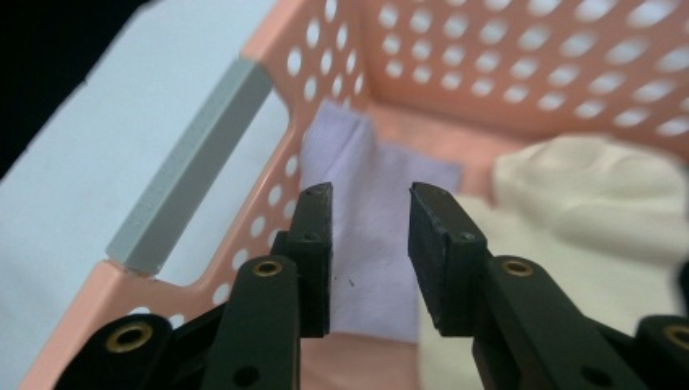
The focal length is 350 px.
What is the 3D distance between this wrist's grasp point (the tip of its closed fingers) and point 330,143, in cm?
5.9

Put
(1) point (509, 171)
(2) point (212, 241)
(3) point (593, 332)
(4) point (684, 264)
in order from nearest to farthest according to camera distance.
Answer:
(3) point (593, 332) → (4) point (684, 264) → (1) point (509, 171) → (2) point (212, 241)

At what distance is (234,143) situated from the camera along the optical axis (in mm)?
123

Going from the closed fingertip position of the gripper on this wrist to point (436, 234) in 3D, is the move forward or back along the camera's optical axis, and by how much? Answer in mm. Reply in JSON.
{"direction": "back", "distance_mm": 32}

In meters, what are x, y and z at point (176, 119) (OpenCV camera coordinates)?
(-0.114, -0.051, 0.240)

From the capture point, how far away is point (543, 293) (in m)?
0.06

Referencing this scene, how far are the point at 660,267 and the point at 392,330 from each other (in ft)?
0.33

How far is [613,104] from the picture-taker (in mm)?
141

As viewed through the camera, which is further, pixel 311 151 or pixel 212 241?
pixel 212 241

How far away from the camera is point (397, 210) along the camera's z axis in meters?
0.17

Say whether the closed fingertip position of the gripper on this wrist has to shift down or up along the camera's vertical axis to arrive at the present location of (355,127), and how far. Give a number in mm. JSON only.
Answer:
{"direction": "up", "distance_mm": 38}

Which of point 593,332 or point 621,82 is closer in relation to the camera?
point 593,332

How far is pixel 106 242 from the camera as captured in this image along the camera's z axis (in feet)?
0.70

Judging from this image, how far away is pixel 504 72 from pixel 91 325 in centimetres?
17.4

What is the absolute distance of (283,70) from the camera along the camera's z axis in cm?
13.3

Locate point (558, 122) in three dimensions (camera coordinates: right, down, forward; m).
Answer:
(0.098, -0.033, 0.161)

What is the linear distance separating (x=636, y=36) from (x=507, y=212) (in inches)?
3.15

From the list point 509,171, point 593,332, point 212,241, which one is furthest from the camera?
point 212,241

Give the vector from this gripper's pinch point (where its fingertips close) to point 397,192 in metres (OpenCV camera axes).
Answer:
(0.018, -0.008, 0.064)

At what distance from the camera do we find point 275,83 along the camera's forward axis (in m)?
0.13

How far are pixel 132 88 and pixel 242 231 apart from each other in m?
0.20

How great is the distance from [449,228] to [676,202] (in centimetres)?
12.7

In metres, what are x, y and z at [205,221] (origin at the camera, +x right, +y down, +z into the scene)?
(-0.079, 0.016, 0.202)

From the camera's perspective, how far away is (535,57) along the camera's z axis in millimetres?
139

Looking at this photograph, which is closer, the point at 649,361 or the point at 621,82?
the point at 649,361

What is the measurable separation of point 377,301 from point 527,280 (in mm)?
99

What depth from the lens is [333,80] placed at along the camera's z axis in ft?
0.53
